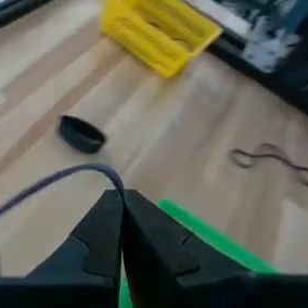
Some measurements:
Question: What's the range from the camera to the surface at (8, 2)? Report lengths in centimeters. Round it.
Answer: approximately 42 cm

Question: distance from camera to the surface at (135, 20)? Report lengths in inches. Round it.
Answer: approximately 18 in

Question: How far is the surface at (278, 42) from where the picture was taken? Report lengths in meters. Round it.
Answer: approximately 0.66 m

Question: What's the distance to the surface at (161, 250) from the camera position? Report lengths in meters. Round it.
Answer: approximately 0.07 m

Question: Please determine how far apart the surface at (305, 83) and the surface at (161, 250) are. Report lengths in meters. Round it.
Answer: approximately 0.57 m

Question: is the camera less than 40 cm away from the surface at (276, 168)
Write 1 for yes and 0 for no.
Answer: 0

